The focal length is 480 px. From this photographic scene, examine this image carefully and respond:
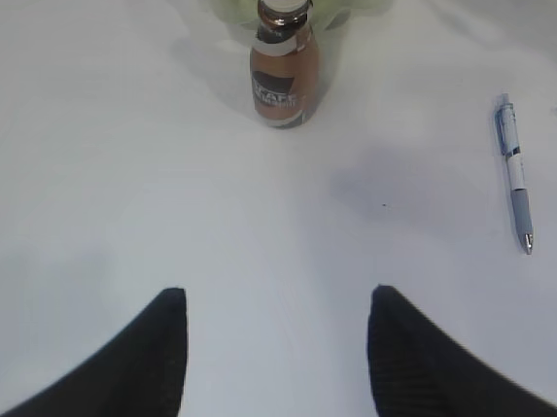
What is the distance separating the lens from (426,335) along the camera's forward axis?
95mm

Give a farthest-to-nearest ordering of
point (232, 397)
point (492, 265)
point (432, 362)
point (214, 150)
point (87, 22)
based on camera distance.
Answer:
point (87, 22)
point (214, 150)
point (492, 265)
point (232, 397)
point (432, 362)

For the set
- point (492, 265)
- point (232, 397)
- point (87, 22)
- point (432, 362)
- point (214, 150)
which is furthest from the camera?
point (87, 22)

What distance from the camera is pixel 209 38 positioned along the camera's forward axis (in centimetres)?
47.6

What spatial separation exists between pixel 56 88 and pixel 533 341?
0.478 meters

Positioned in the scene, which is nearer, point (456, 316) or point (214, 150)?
point (456, 316)

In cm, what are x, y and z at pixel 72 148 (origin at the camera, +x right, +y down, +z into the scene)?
(-19.2, -5.6, 44.3)

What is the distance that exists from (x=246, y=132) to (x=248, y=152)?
0.066 feet

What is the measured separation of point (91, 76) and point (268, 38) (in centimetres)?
21.9

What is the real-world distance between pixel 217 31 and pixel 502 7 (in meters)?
0.287

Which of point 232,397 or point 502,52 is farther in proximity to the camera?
point 502,52

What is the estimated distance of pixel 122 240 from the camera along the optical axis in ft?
1.368

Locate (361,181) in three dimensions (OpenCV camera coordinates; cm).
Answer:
(7.4, -2.5, 43.1)

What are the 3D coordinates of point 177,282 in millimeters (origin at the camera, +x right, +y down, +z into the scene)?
(-86, 63, 406)

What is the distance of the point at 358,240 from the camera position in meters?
0.415

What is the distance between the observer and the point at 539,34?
1.552ft

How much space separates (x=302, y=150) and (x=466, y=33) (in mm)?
204

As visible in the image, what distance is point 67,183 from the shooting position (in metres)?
0.433

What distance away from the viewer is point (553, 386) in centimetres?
38.0

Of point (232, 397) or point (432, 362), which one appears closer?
point (432, 362)

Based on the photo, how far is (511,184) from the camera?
16.64 inches

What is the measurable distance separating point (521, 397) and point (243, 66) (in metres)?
0.431

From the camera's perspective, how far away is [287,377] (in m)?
0.384
